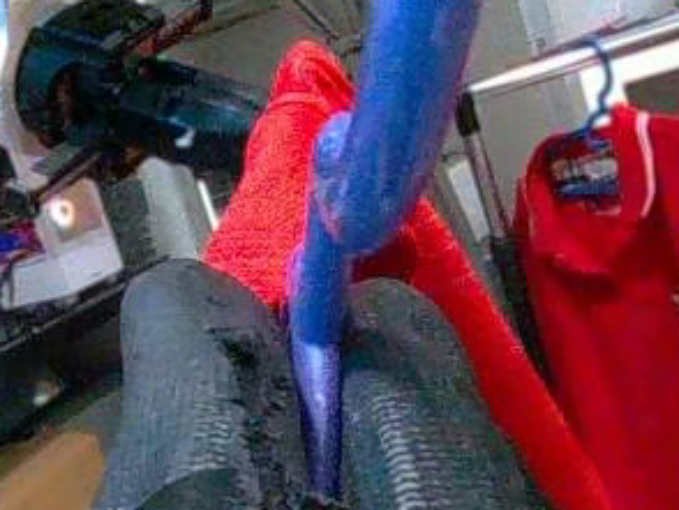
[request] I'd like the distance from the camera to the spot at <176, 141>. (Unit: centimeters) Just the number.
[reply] 33
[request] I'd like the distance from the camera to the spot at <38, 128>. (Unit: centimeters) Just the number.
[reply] 34
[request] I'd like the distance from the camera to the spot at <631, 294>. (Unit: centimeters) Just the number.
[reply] 97
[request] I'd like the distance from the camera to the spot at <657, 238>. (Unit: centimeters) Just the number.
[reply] 93
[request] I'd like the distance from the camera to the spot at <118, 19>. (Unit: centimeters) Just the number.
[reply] 34
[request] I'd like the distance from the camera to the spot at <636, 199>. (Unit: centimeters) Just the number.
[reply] 92
